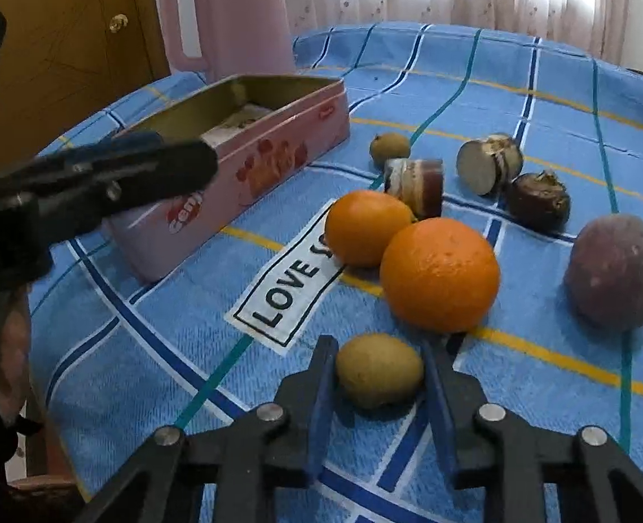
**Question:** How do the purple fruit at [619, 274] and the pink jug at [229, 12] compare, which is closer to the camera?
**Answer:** Going with the purple fruit.

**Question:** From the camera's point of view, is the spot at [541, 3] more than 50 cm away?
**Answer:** yes

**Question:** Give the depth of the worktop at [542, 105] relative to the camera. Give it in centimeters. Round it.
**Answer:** Maybe 28 cm.

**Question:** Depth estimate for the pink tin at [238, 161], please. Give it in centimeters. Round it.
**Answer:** Around 20 cm.

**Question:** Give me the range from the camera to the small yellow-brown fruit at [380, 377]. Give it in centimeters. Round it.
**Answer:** 10 cm.

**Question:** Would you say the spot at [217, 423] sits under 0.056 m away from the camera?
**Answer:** no

